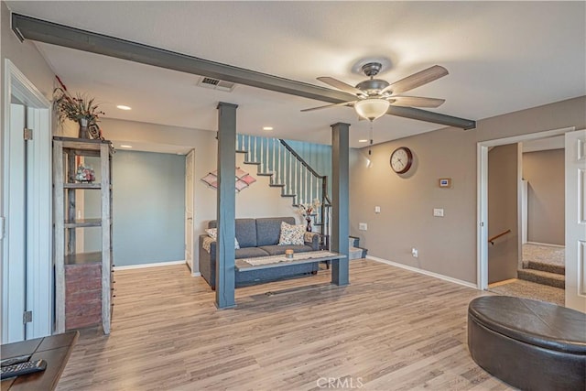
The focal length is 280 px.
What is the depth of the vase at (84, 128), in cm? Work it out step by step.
Edges: (84, 118), (84, 139)
Physical size ≈ 20.9 cm
Apparent size = 139 - 118 = 21 px
Distance = focal length * physical size / apparent size = 280 * 20.9 / 21 = 278.7 cm
